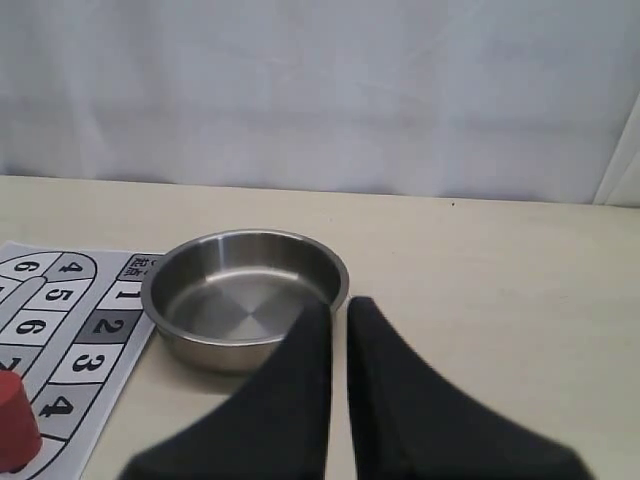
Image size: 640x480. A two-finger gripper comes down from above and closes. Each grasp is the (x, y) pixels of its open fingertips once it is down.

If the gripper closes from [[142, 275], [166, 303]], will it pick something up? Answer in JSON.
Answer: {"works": false, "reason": "off_balance"}

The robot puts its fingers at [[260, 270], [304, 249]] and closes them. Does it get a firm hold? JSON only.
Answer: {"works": true}

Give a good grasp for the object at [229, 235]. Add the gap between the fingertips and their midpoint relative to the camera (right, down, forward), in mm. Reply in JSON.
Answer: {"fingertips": [[133, 310], [178, 307]], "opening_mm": 38, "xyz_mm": [-145, 79, 442]}

